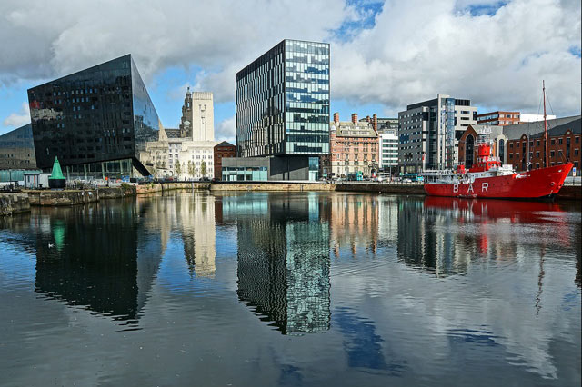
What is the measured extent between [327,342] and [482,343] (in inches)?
177

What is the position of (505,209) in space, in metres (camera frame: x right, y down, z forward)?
(28.89, 2.15, 56.72)

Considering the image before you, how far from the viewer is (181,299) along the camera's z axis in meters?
16.7

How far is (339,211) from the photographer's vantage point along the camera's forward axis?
54938 millimetres

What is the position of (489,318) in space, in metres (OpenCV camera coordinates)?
(6.71, 4.22, 14.19)

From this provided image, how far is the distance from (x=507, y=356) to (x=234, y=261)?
15.3 metres

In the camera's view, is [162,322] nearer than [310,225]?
Yes

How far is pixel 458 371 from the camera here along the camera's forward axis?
10.8 m

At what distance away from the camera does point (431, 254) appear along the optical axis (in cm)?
2533

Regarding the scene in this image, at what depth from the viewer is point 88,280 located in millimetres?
19688

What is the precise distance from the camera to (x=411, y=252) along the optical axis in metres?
26.2

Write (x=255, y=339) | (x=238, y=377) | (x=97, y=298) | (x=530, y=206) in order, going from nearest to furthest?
(x=238, y=377) → (x=255, y=339) → (x=97, y=298) → (x=530, y=206)

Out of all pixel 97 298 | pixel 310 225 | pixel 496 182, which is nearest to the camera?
pixel 97 298

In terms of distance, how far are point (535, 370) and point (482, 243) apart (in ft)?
63.6

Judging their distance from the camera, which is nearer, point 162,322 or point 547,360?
point 547,360

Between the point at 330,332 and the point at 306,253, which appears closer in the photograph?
the point at 330,332

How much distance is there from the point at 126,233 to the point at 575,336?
3199 cm

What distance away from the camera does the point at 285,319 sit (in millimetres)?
14609

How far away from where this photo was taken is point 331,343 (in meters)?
12.5

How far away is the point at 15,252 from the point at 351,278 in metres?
21.6

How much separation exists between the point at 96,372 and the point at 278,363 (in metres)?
4.74

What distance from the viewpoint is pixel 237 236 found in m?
33.3

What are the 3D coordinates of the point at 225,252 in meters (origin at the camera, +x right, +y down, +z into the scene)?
(-4.18, 3.71, 26.62)
